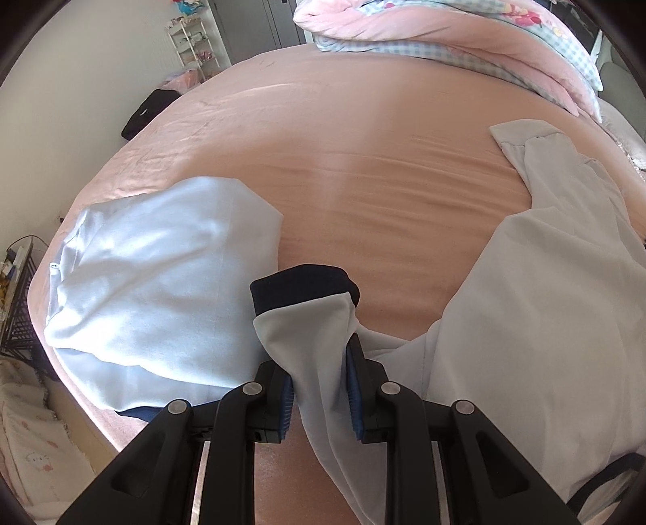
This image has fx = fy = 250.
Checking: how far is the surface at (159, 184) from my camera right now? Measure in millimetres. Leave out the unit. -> 268
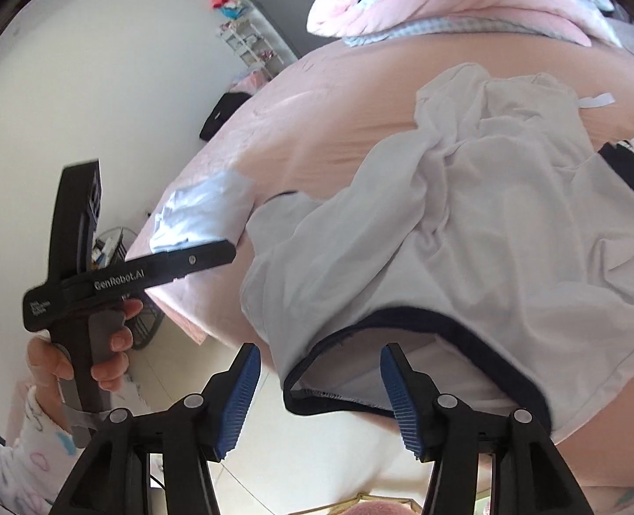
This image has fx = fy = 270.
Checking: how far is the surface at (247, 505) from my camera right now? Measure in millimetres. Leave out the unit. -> 516
